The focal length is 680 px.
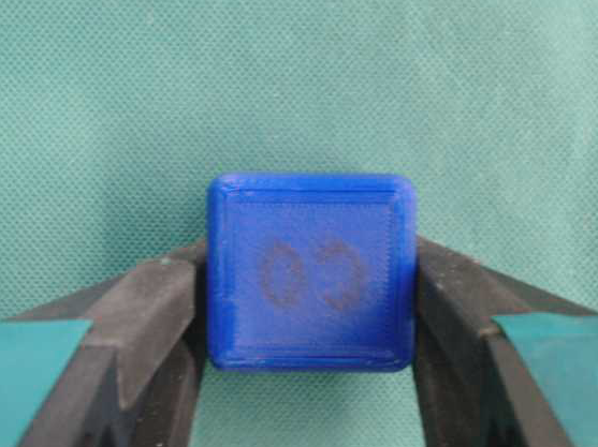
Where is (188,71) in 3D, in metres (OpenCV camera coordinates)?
(-0.027, -0.038, 0.170)

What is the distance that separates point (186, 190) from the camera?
0.560 feet

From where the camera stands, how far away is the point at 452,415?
0.409 feet

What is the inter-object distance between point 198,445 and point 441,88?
0.358 ft

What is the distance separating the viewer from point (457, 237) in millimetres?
172

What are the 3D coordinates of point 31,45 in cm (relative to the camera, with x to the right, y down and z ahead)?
(-6.6, -4.4, 16.9)

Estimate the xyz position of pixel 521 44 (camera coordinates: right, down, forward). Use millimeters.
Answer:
(55, -44, 169)

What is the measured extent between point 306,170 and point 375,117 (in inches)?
0.86

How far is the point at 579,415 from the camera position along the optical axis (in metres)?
0.086

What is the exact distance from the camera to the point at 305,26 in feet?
0.556

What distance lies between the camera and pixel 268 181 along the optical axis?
5.21 inches

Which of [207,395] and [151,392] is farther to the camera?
[207,395]

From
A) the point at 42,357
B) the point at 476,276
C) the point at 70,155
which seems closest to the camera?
the point at 42,357

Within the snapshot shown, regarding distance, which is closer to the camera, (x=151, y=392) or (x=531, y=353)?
(x=531, y=353)

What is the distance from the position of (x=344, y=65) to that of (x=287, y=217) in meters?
0.056

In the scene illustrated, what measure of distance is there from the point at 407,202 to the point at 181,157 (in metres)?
0.064

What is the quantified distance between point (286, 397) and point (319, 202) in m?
0.064

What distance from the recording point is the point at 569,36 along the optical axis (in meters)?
0.168

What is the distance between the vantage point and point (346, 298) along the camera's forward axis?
132 millimetres

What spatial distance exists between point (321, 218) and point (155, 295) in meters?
0.035

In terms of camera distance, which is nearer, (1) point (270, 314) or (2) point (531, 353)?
(2) point (531, 353)

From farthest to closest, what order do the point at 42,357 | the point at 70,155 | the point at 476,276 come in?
the point at 70,155 → the point at 476,276 → the point at 42,357

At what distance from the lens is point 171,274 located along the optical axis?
130 mm
